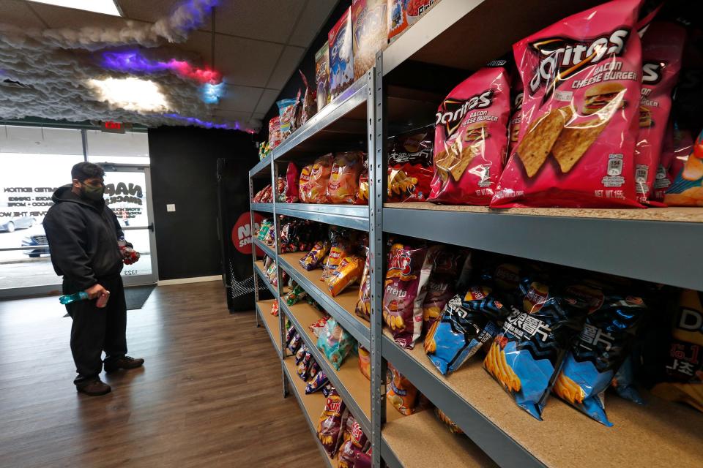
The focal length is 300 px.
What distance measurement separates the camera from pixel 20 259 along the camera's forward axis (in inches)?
244

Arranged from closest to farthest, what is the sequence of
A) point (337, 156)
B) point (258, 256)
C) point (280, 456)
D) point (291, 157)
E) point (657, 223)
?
point (657, 223) < point (337, 156) < point (280, 456) < point (291, 157) < point (258, 256)

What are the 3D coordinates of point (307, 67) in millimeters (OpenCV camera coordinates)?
(-449, -1687, 2990)

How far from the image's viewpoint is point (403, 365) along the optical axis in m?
0.77

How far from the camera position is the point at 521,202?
0.50m

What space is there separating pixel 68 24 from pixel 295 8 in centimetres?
191

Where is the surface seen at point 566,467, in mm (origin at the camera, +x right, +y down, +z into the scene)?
(306, 333, 420)

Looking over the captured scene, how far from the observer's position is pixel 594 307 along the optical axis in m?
0.56

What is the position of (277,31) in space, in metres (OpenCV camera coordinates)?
(-0.64, -1.76, 2.55)

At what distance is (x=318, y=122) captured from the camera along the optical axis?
1188 mm

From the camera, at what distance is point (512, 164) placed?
0.52 meters

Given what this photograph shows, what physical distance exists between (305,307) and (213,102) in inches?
137

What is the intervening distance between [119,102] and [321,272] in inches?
160

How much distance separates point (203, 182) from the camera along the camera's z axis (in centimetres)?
567

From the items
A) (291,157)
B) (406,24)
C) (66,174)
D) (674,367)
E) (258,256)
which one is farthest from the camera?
(66,174)

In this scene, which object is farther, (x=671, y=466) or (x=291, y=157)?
(x=291, y=157)

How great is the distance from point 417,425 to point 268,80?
12.5 feet

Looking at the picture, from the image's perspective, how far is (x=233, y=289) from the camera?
13.2 ft

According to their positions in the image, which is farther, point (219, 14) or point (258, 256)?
point (258, 256)

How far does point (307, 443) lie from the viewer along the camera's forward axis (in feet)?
5.98

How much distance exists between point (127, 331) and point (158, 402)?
1.76 meters

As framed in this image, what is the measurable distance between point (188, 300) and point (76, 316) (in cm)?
233

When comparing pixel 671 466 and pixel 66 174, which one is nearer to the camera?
pixel 671 466
